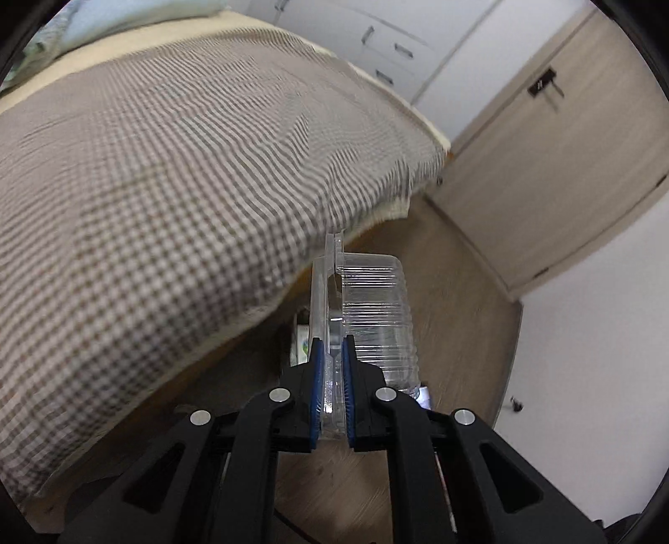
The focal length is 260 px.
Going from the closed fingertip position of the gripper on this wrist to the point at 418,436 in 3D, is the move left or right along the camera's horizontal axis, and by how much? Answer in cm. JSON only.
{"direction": "right", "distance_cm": 2.3}

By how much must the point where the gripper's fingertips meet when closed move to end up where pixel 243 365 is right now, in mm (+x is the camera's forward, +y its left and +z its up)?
(468, 222, -174)

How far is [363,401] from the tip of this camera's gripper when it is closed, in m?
0.054

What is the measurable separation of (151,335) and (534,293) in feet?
5.560

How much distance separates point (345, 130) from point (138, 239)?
1.238 ft

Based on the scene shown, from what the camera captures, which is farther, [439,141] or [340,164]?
[439,141]

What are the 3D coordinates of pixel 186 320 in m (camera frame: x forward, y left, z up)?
(0.194, 0.124, -0.033)

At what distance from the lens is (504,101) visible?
77.7 centimetres

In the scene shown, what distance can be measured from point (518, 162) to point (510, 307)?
84.0cm

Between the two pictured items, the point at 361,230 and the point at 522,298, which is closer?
the point at 361,230

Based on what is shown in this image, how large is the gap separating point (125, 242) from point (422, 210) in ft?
4.351

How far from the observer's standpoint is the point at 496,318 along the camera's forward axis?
3.811 feet

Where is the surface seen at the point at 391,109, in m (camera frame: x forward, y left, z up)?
(0.584, -0.161, 0.474)

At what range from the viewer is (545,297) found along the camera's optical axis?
1.082m

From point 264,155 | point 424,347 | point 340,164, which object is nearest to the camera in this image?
point 264,155

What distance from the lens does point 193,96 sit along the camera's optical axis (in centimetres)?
30.1

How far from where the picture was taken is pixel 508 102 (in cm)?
76.4

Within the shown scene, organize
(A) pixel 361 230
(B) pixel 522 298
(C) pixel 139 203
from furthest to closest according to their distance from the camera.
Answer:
(B) pixel 522 298, (A) pixel 361 230, (C) pixel 139 203

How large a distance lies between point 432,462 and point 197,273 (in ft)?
0.684

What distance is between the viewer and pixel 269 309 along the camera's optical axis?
292mm

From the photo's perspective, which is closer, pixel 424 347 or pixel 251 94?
pixel 251 94

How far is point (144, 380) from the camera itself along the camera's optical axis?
17.6cm

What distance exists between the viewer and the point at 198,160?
244 millimetres

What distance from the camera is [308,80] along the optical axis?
48.1 cm

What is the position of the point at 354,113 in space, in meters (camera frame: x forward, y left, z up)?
(0.465, -0.047, 0.357)

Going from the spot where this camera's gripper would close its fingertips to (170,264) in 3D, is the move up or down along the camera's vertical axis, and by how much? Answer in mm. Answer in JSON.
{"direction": "up", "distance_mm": 49}

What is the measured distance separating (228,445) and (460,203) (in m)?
1.438
